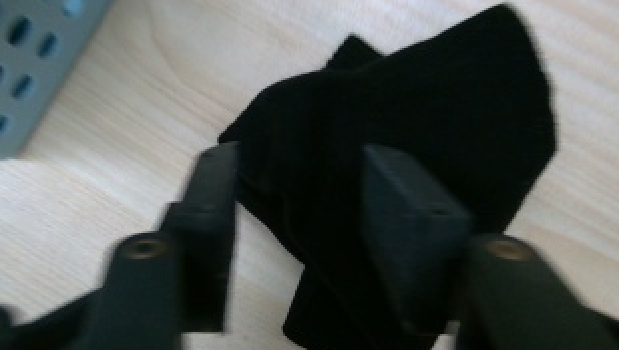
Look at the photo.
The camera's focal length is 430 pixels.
Report the depth value at point 58,179. Reply in plain English. Around 14.7 centimetres.
How far apart, point to point, are point 295,10 and point 365,50? Reply in plain English. They're about 2.9 centimetres apart.
What's the depth of point 14,158 in this frame? Reply in plain English. Point 14,158 sits about 14.6 centimetres away.
